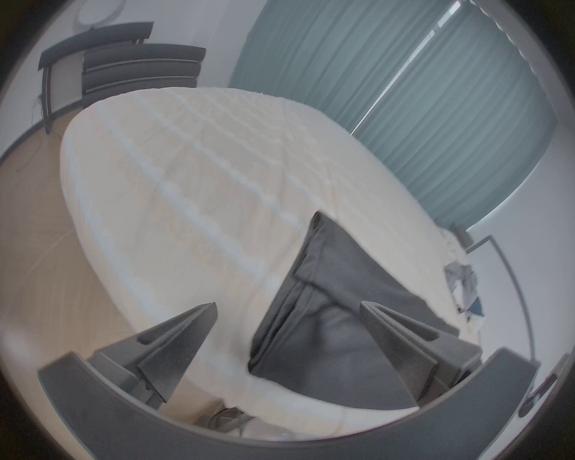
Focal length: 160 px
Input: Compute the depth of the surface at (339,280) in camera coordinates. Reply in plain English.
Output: 171 millimeters from the camera.
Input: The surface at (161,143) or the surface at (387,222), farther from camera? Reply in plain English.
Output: Farther: the surface at (387,222)
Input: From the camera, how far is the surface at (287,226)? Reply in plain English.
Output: I'd estimate 183 millimeters.
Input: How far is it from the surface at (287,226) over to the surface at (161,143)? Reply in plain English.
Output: That's roughly 202 millimeters.
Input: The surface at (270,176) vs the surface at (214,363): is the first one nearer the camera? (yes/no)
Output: No
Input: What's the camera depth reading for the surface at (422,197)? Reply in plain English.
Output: Maybe 1285 millimeters.
